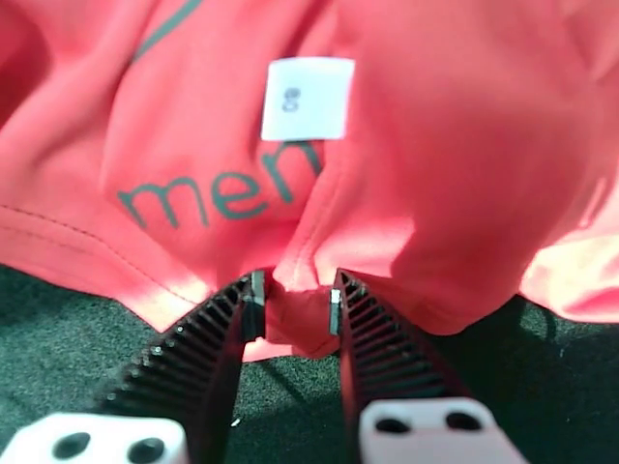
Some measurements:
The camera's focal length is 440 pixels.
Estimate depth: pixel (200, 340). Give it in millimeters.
100
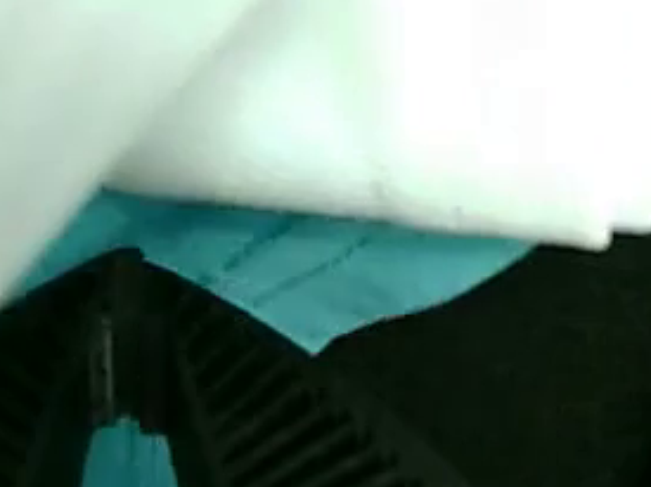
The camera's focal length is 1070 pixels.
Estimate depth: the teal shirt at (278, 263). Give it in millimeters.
155
